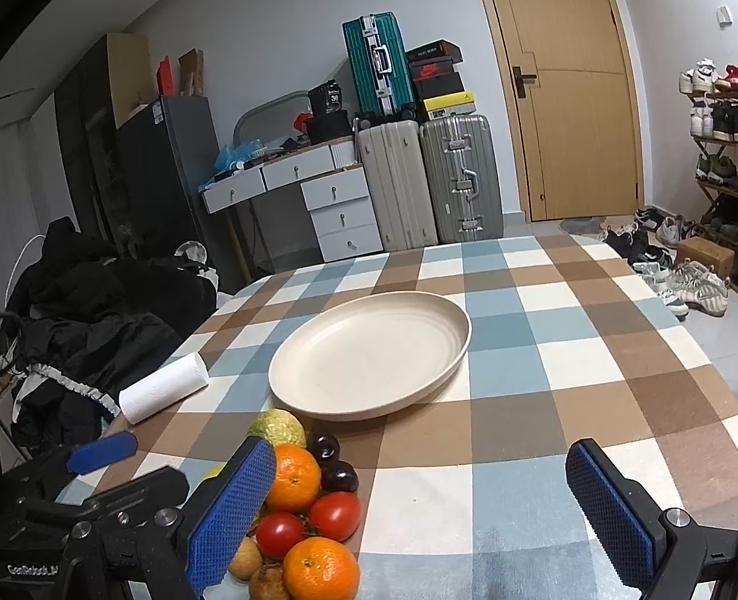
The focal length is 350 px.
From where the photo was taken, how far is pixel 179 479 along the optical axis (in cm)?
12.9

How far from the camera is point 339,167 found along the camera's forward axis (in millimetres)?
1790

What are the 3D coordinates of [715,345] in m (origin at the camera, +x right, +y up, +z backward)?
(1.079, -0.098, -0.696)

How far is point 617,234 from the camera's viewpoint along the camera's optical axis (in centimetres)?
134.9

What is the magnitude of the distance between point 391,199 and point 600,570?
1.803 m

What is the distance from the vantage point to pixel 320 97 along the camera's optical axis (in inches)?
65.40

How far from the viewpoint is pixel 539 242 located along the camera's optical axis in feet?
1.728

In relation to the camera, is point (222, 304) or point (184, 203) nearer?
point (222, 304)

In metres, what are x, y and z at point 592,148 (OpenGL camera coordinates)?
(1.421, 1.074, -1.854)

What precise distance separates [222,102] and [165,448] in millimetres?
2595

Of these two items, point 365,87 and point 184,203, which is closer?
point 365,87

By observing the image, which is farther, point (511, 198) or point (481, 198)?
point (511, 198)

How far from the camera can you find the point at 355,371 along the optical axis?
32.9 cm

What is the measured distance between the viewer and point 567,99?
1748mm

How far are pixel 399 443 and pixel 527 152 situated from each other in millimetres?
2269

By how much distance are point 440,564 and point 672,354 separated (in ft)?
0.851

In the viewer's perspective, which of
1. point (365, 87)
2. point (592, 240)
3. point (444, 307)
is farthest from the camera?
point (365, 87)

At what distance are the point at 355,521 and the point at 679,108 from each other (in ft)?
8.084

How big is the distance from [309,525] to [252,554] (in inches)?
1.63

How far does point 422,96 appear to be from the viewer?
164.7cm

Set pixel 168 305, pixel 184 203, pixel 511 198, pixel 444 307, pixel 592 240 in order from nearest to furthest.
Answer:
pixel 444 307 < pixel 592 240 < pixel 168 305 < pixel 184 203 < pixel 511 198

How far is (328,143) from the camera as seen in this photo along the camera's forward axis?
1.741 metres

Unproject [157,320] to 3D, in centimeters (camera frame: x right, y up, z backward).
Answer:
(-46.6, -2.8, -67.3)
